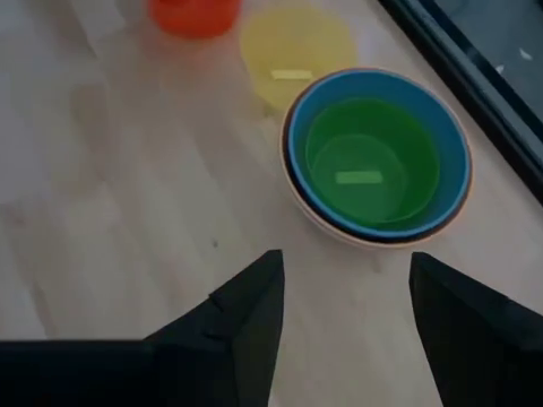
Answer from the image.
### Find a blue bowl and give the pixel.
(457, 148)

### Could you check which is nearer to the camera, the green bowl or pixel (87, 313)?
Pixel (87, 313).

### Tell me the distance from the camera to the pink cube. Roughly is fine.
No pink cube visible.

